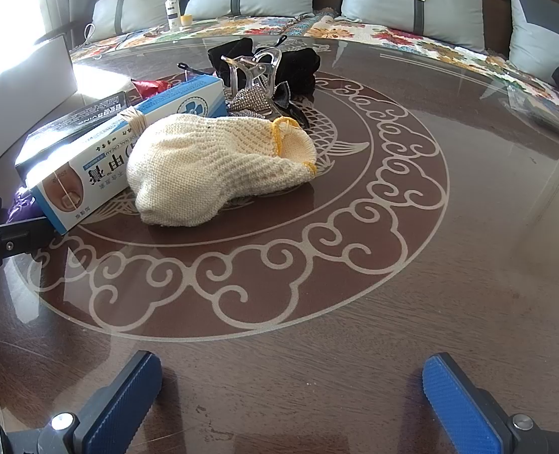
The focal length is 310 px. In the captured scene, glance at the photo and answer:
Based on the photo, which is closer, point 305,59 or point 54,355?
point 54,355

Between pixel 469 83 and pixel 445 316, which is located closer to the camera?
pixel 445 316

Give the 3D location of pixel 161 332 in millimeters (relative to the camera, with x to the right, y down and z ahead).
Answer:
(-51, 44, 120)

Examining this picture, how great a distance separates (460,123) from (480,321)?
0.21 metres

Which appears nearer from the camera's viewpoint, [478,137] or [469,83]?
[478,137]

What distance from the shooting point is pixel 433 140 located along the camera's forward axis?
22.0 cm

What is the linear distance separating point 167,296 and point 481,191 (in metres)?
0.20

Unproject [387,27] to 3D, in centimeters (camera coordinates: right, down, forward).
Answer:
(37.6, -74.1, 90.9)

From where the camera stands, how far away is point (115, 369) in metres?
0.11

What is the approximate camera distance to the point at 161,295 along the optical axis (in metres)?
0.13

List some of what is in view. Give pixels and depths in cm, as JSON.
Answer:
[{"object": "pouch", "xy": [215, 166], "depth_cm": 14.6}, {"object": "blue box", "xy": [104, 161], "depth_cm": 16.1}]

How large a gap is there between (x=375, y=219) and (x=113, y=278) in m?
0.14

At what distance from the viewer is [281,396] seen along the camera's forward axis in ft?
0.33

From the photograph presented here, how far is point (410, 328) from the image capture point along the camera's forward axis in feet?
0.38

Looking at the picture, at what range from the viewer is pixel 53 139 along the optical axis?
18.3 cm

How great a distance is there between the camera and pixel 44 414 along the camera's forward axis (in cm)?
8.9

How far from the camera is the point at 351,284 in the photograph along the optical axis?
0.438ft

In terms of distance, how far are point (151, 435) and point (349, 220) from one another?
0.14 m
